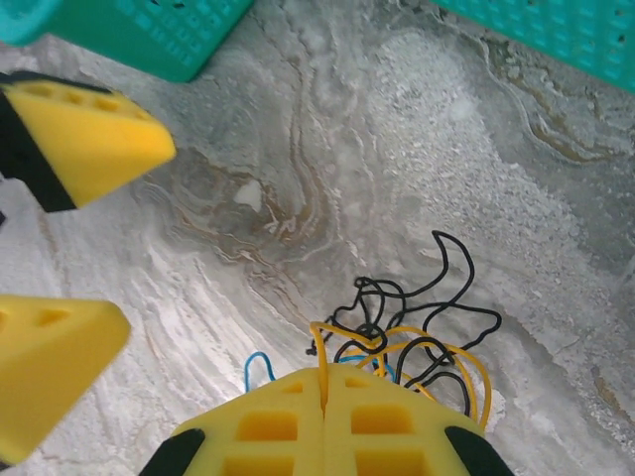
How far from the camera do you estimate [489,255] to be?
17.1 cm

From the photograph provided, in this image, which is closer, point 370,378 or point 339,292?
point 370,378

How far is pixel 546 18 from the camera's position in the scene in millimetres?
144

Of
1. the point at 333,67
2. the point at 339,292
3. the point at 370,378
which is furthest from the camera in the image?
the point at 333,67

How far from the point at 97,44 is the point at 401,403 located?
239mm

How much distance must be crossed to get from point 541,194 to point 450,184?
39 millimetres

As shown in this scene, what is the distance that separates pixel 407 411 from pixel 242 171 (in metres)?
0.20

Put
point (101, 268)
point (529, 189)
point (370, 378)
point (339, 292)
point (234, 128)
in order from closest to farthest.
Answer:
point (370, 378)
point (529, 189)
point (339, 292)
point (234, 128)
point (101, 268)

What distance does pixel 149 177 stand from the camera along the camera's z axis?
279 millimetres

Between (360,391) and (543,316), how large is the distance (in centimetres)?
11.6

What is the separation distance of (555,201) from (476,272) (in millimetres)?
44

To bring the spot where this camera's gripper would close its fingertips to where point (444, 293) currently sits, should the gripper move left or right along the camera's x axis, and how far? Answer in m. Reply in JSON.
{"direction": "right", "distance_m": 0.056}

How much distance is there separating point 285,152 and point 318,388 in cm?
17.6

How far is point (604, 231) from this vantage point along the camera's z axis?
155 millimetres

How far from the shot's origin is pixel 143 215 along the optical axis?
272mm

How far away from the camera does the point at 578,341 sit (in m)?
0.15

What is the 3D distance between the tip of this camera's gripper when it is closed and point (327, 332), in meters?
0.10

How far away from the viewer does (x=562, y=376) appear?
0.493 feet

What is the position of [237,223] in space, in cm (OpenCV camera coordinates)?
(-4.9, -0.9, 23.5)

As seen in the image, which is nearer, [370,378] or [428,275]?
[370,378]

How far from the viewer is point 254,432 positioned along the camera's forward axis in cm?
7.3

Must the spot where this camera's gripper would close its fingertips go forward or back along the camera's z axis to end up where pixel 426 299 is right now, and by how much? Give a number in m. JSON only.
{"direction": "forward", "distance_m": 0.085}

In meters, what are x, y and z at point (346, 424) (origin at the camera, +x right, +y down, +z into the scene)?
(0.005, 0.031, 0.065)

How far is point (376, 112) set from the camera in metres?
0.21

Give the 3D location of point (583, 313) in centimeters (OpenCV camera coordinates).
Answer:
(10.5, 3.0, 15.2)

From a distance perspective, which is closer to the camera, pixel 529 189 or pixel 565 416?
pixel 565 416

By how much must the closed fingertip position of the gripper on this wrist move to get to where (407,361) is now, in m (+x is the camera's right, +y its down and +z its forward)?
(0.039, 0.021, 0.082)
